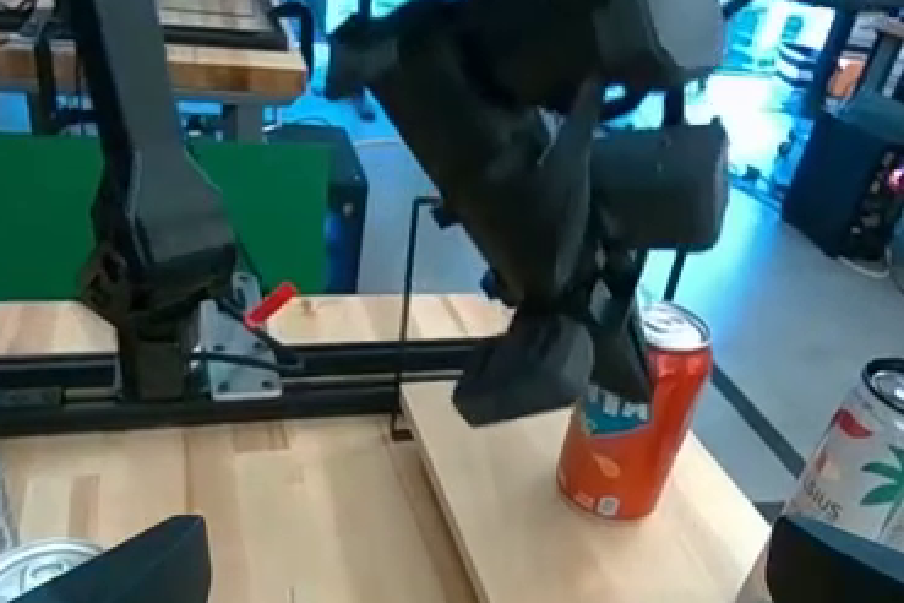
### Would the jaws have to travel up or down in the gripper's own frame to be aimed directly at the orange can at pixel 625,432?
Down.

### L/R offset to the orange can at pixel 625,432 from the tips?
Right: 9 cm.

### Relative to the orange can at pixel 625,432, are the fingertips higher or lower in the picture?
Lower.

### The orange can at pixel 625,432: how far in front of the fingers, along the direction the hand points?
Around 31 cm.

